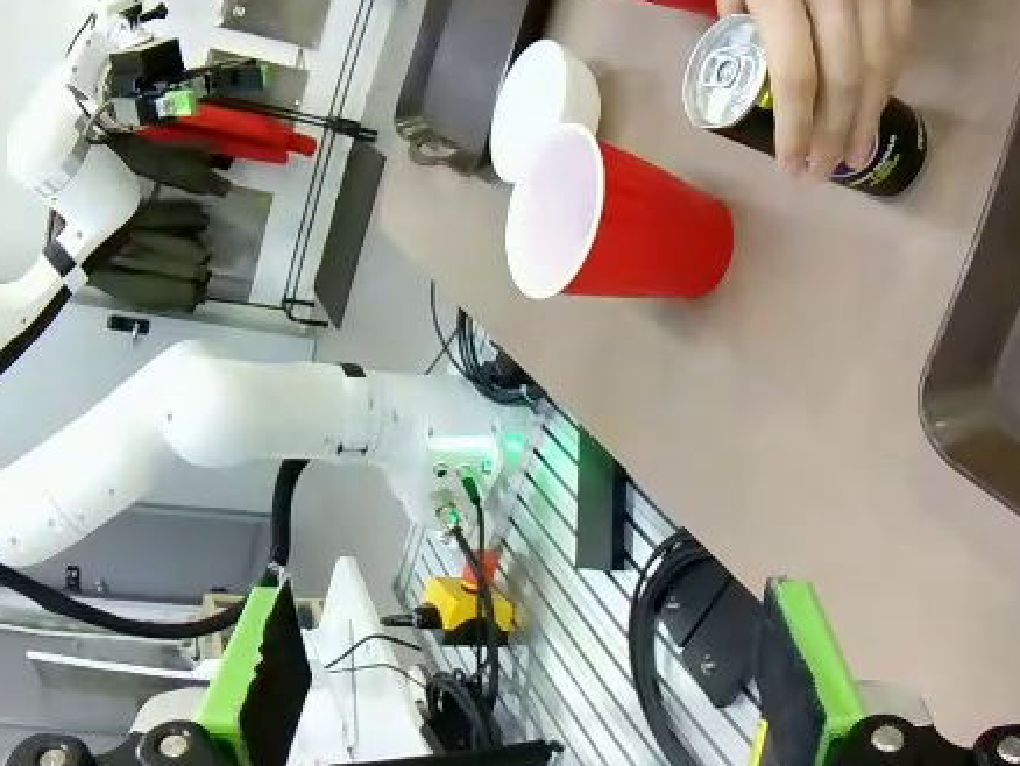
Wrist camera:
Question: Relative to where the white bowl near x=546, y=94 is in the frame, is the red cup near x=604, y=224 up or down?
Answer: Down.

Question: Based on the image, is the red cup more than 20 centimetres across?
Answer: Nope.

